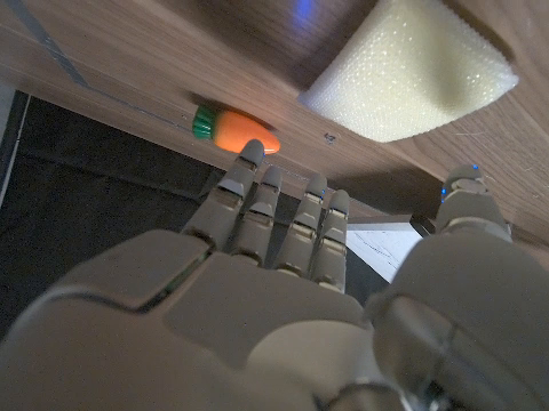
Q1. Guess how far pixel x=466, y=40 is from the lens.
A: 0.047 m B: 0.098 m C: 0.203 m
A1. B

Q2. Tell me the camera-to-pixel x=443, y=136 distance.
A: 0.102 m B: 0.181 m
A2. B

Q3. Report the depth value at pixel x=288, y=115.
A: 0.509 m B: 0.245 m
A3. B

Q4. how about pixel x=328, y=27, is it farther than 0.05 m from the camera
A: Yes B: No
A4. A

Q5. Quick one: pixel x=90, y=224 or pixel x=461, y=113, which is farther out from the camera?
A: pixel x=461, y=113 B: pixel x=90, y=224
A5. B

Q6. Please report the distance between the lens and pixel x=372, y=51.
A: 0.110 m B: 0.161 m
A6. A

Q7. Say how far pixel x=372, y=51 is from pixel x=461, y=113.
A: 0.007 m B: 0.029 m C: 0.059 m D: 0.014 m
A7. C

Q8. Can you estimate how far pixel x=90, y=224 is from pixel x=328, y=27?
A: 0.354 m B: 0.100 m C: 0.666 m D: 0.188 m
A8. C

